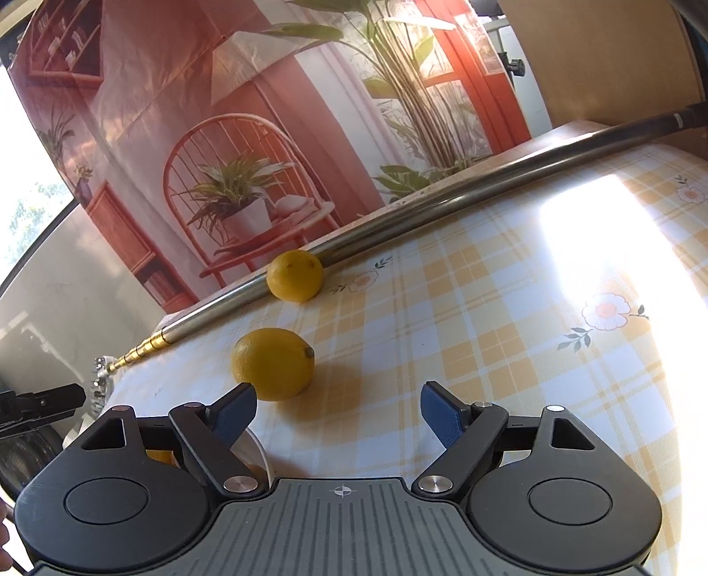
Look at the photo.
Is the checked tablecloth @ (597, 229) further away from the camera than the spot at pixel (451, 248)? No
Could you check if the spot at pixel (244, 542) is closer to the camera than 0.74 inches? No
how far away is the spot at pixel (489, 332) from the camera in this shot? 7.4 inches
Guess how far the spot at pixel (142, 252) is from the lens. 36.2 inches
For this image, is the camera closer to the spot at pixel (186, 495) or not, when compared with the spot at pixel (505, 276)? Yes
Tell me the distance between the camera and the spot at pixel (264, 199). 30.6 inches
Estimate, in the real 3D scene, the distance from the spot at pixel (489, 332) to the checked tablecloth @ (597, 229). 5.0 inches
